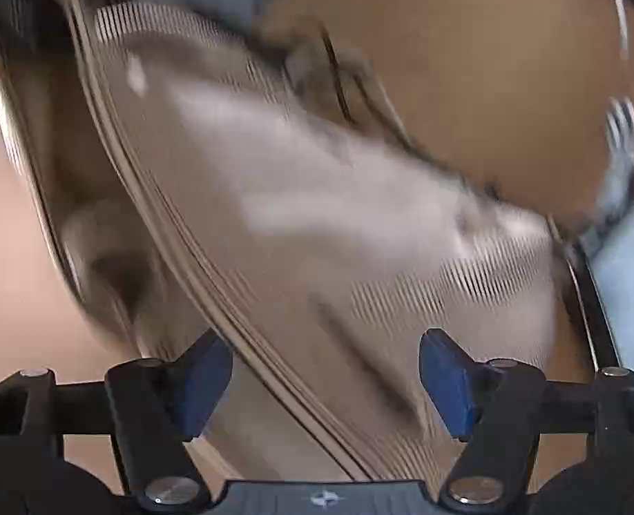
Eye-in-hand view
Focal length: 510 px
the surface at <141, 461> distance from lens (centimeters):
6.5
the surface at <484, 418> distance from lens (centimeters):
7.6
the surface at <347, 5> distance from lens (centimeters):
53.1
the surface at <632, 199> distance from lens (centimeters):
44.0
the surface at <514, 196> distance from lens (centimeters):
55.0
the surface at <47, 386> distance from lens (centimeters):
8.1
